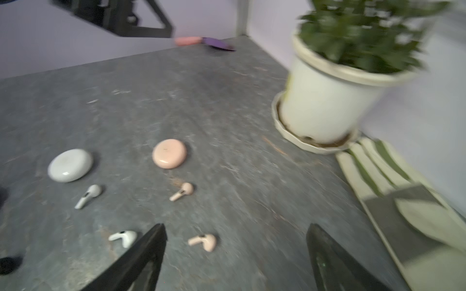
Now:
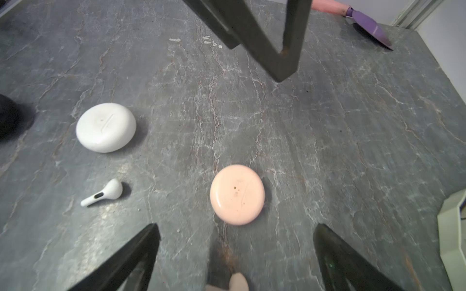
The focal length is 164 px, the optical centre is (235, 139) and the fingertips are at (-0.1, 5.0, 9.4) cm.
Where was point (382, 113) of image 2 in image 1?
[238, 84]
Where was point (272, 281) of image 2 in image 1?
[204, 178]
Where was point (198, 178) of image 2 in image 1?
[145, 161]
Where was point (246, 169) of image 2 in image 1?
[169, 139]
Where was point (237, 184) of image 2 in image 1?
[165, 146]
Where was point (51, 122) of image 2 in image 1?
[23, 186]
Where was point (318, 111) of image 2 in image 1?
[203, 98]
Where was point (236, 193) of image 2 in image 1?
[166, 150]
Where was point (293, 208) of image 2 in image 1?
[204, 146]
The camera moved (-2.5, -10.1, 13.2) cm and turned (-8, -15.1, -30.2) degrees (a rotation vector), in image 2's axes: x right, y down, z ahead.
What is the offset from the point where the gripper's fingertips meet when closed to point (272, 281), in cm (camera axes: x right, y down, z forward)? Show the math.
Same point in image 1: (204, 178)
Lens distortion: small
With the camera's turn undone = (204, 178) rotated by (8, 15.1, 30.2) degrees = (237, 146)
Shift in y = 146 − 281 = -135 px
Pixels from centre = 146 − 139 = 7 px
Depth = (focal length × move down − pixels from centre × move ahead) / shift = (164 × (-10.1) − 7 × 13.2) / (-135) = (-1656.4 − 92.4) / (-135) = -1748.8 / (-135) = 13.0 cm
Right of the camera ≈ 2.9 cm
Down from the camera ≈ 10.5 cm
Offset = (right, down, depth) − fingertips = (2.9, 10.5, 13.0) − (-0.1, 5.0, 9.4) = (3.0, 5.5, 3.6) cm
Is that point where the fingertips would close? no
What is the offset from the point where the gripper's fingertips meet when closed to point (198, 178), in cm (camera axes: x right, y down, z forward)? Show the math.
Same point in image 1: (145, 161)
Lens distortion: small
With the camera's turn undone = (145, 161) rotated by (8, 15.1, 30.2) degrees = (200, 105)
Shift in y = 105 − 178 = -73 px
Pixels from centre = 105 − 139 = -34 px
Depth = (focal length × move down − pixels from centre × move ahead) / shift = (164 × (-10.1) − (-34) × 13.2) / (-73) = (-1656.4 − (-448.8)) / (-73) = -1207.6 / (-73) = 16.5 cm
Right of the camera ≈ -3.8 cm
Down from the camera ≈ 3.7 cm
Offset = (right, down, depth) − fingertips = (-3.8, 3.7, 16.5) − (-0.1, 5.0, 9.4) = (-3.7, -1.3, 7.1) cm
Is that point where the fingertips would close? no
